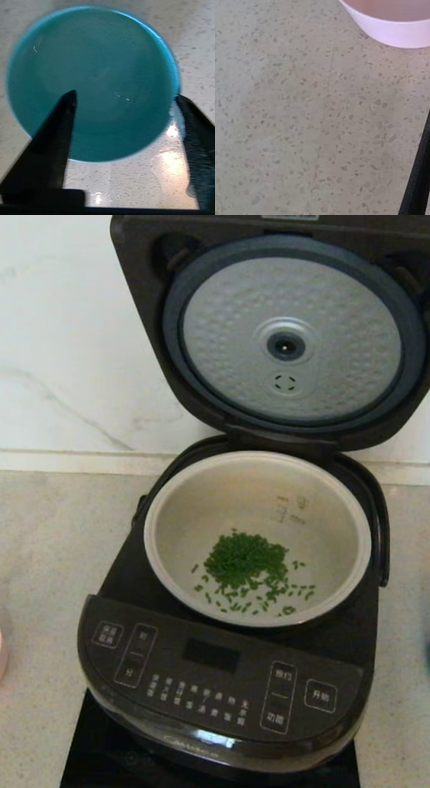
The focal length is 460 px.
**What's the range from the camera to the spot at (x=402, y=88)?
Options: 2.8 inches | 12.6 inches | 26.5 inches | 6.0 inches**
12.6 inches

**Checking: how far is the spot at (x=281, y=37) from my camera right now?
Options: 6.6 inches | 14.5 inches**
14.5 inches

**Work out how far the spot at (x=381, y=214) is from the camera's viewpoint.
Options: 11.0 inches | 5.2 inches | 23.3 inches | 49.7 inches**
11.0 inches

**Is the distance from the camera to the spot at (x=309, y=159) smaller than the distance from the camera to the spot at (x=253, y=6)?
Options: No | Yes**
Yes

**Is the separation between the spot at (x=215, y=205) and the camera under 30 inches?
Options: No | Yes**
Yes

